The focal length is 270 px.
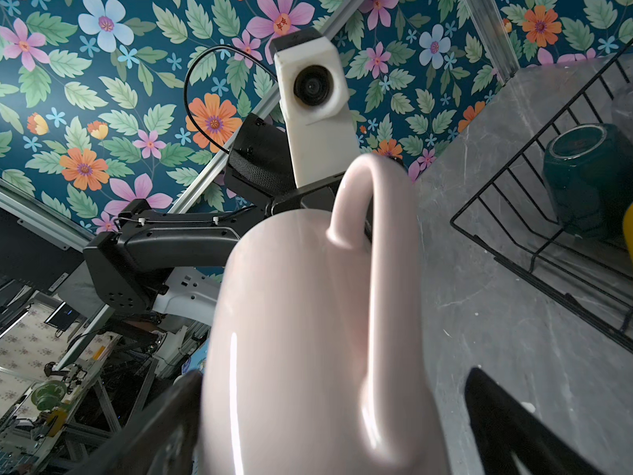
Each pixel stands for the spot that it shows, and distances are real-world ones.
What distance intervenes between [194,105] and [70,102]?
9.49 inches

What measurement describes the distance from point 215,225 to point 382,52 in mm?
559

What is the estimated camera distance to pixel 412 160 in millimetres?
728

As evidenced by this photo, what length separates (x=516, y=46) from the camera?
0.603 metres

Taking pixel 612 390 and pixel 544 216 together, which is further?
pixel 544 216

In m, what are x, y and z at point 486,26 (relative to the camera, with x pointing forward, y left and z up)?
(0.603, -0.403, 0.468)

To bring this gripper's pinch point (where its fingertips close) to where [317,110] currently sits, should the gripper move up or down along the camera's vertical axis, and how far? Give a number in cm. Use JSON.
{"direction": "up", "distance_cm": 11.5}

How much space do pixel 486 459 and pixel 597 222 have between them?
34.6 cm

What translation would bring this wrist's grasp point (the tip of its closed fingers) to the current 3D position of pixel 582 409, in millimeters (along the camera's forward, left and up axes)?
(165, -265, -115)

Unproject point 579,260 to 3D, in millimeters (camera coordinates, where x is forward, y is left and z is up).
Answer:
(328, -338, -28)

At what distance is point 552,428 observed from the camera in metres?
0.270

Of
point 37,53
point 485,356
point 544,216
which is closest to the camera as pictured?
point 485,356

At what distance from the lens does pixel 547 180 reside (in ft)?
0.979

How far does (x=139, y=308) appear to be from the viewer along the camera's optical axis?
0.376m

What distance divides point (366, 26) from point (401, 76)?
13.2 cm

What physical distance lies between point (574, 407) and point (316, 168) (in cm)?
34.8

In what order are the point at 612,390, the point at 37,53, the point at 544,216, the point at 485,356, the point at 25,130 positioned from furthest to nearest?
the point at 25,130
the point at 37,53
the point at 544,216
the point at 485,356
the point at 612,390

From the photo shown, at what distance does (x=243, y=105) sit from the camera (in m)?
0.616

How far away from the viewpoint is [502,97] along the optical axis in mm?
616

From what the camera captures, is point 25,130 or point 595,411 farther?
point 25,130

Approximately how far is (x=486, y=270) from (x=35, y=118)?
91.3cm

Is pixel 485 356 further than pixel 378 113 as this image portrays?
No

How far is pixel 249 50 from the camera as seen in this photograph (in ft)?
1.886

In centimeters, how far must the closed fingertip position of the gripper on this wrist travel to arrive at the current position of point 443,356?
36.9

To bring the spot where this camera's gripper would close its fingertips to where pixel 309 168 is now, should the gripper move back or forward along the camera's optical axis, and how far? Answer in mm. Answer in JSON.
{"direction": "forward", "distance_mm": 80}

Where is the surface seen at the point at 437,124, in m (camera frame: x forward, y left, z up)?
(0.696, -0.328, 0.285)

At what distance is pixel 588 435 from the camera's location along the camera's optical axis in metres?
0.250
